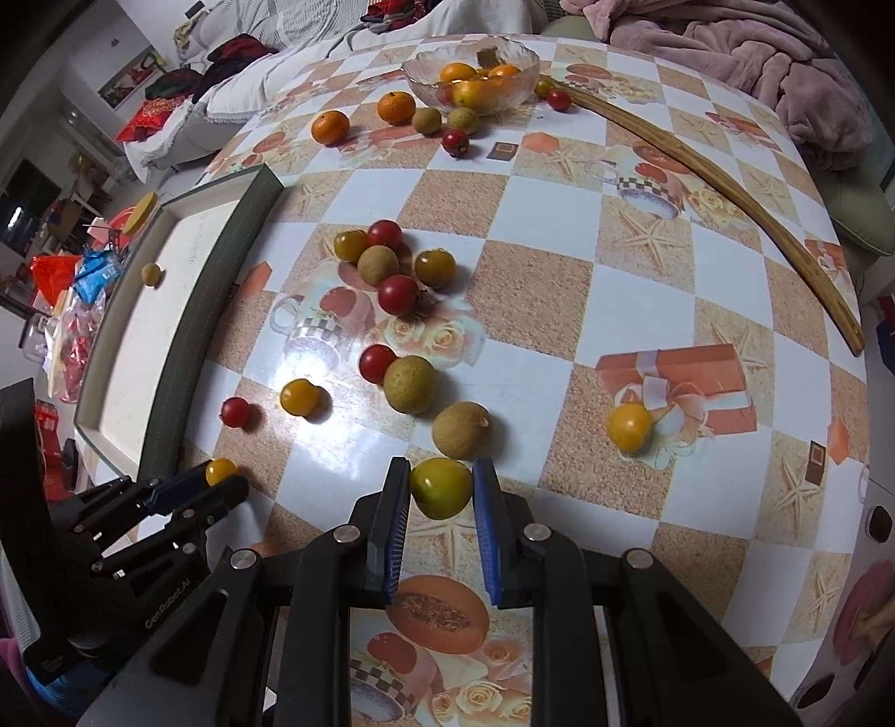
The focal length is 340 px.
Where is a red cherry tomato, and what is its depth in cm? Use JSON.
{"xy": [377, 357], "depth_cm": 16.8}
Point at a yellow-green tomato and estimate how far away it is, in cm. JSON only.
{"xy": [439, 480], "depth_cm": 10.9}
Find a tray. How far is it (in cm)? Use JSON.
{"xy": [154, 336], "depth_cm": 24.6}
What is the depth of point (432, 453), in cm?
16.6
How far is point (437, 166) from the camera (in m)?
0.225
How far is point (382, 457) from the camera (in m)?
0.171
